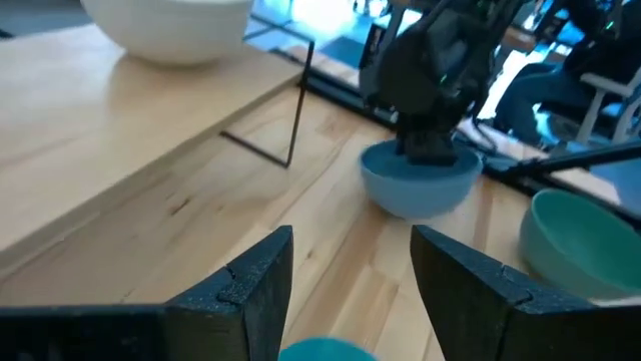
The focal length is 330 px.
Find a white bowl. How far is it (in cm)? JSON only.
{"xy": [172, 31], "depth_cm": 25.2}
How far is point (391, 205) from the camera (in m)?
0.38
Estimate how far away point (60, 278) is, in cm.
29.8
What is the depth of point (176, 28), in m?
0.25
